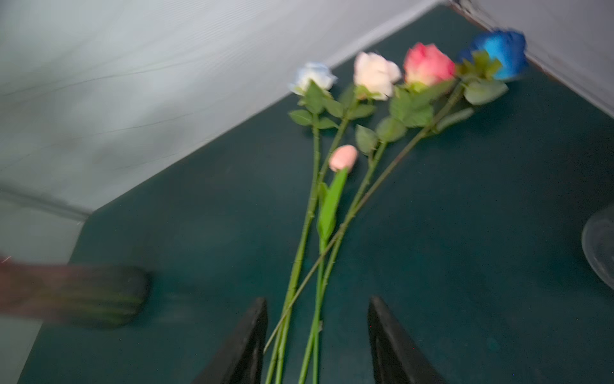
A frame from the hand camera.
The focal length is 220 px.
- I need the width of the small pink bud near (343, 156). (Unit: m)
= 0.038
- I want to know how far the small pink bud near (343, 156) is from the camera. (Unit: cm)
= 34.3
